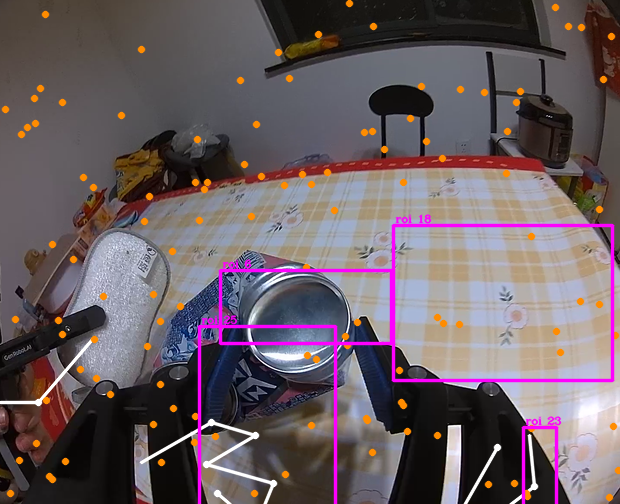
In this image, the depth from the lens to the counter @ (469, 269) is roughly 26.7 centimetres.
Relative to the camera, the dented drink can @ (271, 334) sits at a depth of 11.2 centimetres.
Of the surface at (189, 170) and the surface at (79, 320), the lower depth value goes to the surface at (79, 320).
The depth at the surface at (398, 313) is 26.4 centimetres.
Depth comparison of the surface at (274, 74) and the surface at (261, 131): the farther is the surface at (261, 131).
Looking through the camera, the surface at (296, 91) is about 108.0 centimetres away.
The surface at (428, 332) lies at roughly 23.7 centimetres from the camera.
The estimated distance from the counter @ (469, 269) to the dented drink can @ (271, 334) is 25.6 centimetres.
